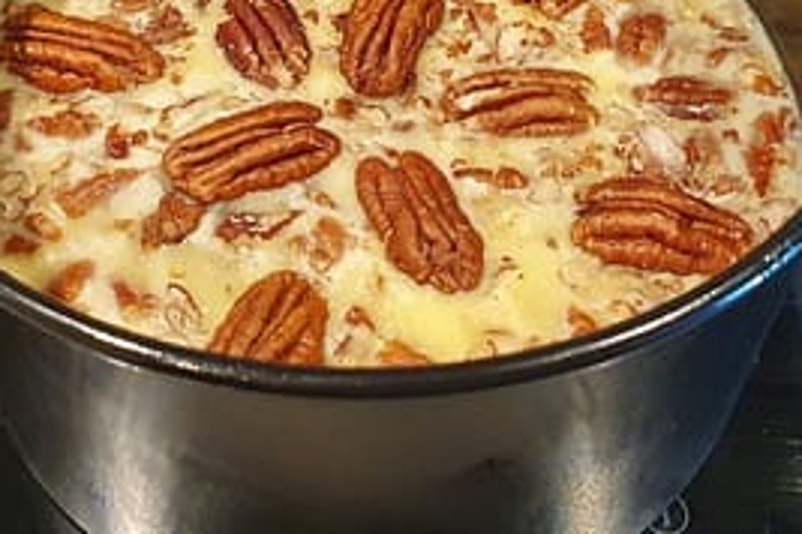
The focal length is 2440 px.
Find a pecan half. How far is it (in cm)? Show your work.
Location: (659, 226)
Edge pixels: (581, 211), (749, 244)
Size in the image = √((749 − 581)² + (244 − 211)²) = 171 px
Physical size ≈ 3.0 cm
Distance = focal length × physical size ÷ size in the image = 2440 × 3.0 ÷ 171 = 42.8 cm
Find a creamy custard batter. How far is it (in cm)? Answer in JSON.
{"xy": [316, 226], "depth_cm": 42.6}
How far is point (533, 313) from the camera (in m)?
0.416
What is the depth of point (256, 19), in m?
0.461
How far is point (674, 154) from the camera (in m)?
0.445
